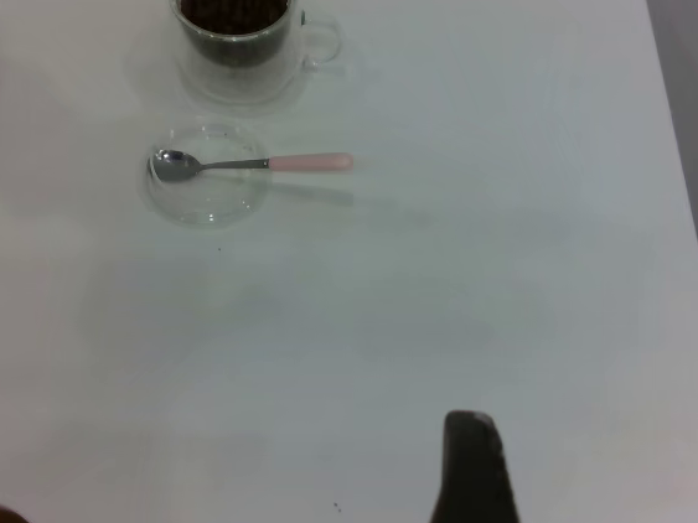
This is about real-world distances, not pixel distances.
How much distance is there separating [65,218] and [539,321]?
0.328m

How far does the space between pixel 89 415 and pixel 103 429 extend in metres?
0.012

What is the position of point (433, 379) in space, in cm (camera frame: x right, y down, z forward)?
(5.4, 7.6, 48.1)

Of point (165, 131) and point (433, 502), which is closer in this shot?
point (433, 502)

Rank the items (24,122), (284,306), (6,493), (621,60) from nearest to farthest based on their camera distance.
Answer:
(6,493) < (284,306) < (24,122) < (621,60)

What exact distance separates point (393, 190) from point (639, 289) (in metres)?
0.183

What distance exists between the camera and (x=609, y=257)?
0.532 metres

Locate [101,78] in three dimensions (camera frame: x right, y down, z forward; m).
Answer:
(-0.187, -0.138, 0.572)

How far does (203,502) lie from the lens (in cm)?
43.6

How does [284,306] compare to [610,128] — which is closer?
[284,306]

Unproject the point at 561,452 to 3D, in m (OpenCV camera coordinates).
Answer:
(0.129, 0.117, 0.465)

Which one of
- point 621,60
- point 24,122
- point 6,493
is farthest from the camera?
point 621,60

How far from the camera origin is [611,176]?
564 mm

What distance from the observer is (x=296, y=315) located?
1.623 ft

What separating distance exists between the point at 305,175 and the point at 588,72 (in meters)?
0.248

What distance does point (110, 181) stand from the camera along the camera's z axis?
1.741 feet

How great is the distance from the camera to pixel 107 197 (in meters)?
0.525

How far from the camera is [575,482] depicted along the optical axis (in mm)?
457

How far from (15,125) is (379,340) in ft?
0.999

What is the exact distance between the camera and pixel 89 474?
0.439 metres

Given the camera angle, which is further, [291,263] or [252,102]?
[252,102]

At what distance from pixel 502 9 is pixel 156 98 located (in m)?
0.295

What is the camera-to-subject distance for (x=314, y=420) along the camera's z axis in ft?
1.518
